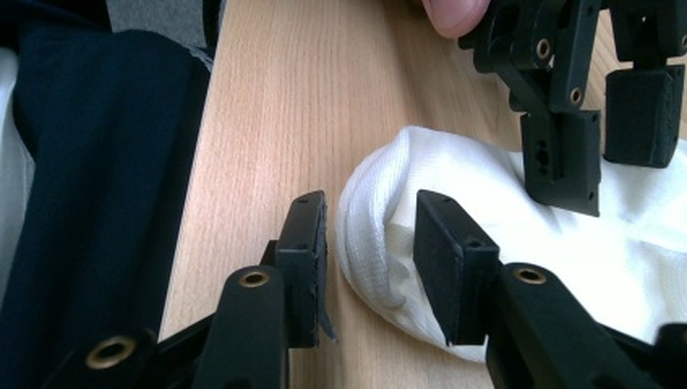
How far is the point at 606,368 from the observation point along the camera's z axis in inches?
1.84

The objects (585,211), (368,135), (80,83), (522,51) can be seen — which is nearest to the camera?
(522,51)

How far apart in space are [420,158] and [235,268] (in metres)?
0.070

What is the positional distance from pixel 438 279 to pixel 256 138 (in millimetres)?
89

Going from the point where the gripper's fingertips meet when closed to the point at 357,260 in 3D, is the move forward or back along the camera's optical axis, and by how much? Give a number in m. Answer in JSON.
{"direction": "back", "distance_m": 0.018}

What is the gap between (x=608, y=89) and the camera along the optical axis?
148 mm

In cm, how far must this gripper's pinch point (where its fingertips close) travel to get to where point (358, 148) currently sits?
3.9

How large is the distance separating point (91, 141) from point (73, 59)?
0.170 ft

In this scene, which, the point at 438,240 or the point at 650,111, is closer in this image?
the point at 438,240

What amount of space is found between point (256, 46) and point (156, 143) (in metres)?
0.068

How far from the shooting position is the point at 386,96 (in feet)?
0.520

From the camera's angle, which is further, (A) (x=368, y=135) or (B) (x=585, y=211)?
(A) (x=368, y=135)

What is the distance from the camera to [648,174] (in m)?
0.147

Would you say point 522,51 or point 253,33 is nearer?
point 522,51

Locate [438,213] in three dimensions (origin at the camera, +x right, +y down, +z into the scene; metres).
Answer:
(0.022, 0.004, 0.082)

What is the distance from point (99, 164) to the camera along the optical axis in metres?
0.157

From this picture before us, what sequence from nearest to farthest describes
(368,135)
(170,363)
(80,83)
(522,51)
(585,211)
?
1. (170,363)
2. (522,51)
3. (585,211)
4. (368,135)
5. (80,83)

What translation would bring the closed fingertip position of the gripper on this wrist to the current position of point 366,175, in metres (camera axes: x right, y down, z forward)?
(-0.002, -0.012, -0.006)

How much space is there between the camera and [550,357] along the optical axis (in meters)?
0.049

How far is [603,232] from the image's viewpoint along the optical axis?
127mm

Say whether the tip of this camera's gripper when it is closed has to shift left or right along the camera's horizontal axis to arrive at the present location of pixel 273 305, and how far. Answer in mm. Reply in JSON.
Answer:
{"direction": "left", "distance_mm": 20}

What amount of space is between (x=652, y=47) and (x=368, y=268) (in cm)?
14.2

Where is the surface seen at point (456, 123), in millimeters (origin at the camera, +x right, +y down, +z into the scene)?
(51, -32, 159)

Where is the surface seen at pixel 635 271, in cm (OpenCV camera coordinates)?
(9.9, 2.6, 11.8)

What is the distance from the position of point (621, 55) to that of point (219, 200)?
6.67 inches

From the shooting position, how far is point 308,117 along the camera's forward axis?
0.476 feet

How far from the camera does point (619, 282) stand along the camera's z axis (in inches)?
4.46
